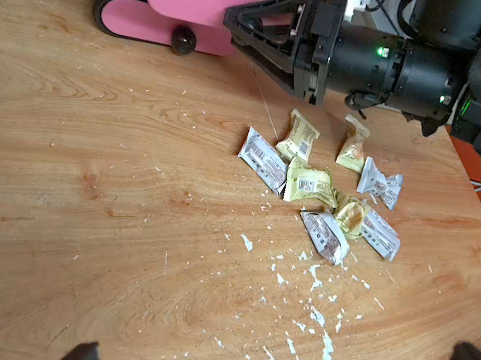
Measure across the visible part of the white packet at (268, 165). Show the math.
Physical size ≈ 6.8 cm
Edge pixels: (245, 141), (285, 182)
Apparent size = √((285 - 245)² + (182 - 141)²) = 57 px
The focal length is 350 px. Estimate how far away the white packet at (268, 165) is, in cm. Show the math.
Distance from the camera = focal length × physical size / apparent size = 350 × 6.8 / 57 = 41.8 cm
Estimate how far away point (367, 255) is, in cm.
47.7
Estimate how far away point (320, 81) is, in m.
0.288
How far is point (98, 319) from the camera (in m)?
0.269
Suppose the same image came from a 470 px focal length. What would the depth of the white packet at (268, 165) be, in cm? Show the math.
Distance from the camera = focal length × physical size / apparent size = 470 × 6.8 / 57 = 56.1 cm
